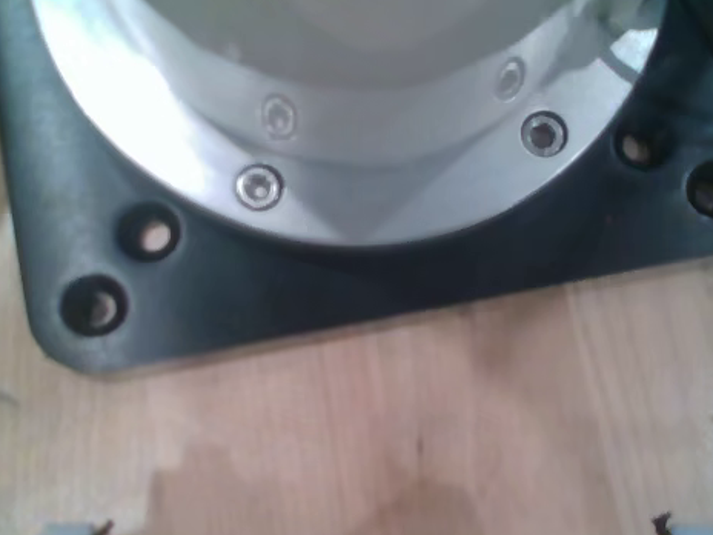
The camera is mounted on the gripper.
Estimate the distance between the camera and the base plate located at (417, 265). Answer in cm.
18.1
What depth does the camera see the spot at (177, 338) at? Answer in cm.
17.8
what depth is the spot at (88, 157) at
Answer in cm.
18.2
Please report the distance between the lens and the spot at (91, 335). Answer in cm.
17.9
